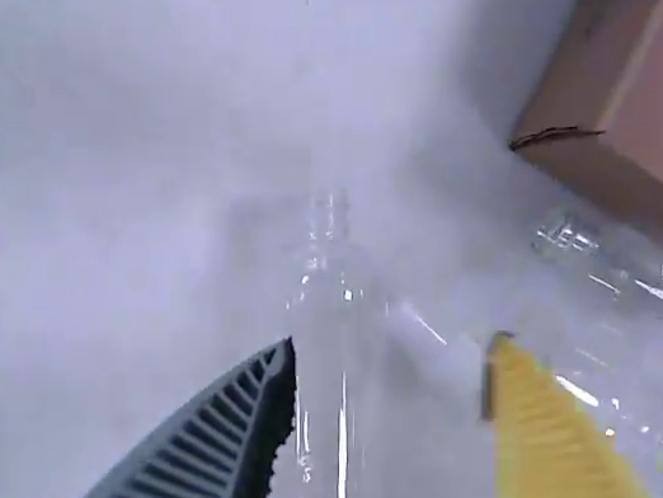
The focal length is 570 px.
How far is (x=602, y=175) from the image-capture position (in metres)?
0.198

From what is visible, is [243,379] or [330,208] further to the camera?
[330,208]

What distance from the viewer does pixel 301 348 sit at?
8.31 inches

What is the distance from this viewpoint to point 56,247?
0.635ft

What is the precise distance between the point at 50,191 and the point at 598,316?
0.211m

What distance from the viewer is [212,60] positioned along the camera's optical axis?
0.197m

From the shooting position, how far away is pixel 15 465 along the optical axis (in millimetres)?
196

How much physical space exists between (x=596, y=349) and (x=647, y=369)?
0.086 feet

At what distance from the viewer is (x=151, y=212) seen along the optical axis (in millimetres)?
198

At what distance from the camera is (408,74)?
0.210m

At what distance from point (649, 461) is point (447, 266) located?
12.4cm

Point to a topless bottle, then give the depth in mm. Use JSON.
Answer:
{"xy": [338, 294], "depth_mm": 212}

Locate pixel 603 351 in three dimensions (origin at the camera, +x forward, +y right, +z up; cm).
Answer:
(23.5, 11.2, -4.2)

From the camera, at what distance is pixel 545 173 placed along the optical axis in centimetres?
22.2

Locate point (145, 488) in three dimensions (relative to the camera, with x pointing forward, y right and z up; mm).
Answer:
(82, -26, -34)

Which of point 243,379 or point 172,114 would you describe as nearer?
point 243,379

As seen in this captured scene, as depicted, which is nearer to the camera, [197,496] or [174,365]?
[197,496]

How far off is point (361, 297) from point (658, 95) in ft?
0.519
